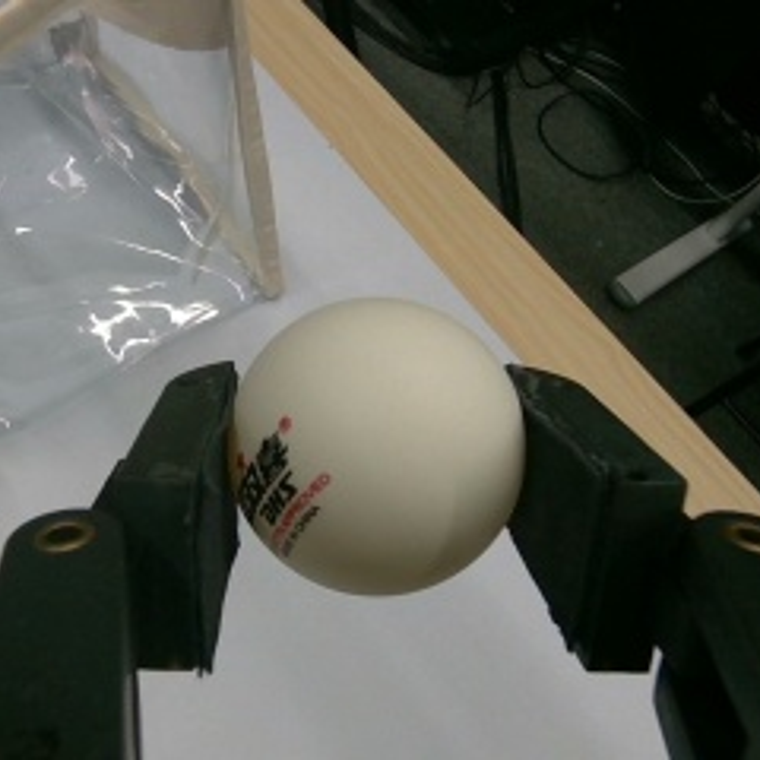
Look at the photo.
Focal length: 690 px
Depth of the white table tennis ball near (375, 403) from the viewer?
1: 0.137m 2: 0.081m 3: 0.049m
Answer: 2
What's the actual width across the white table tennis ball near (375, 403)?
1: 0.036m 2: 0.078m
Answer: 1
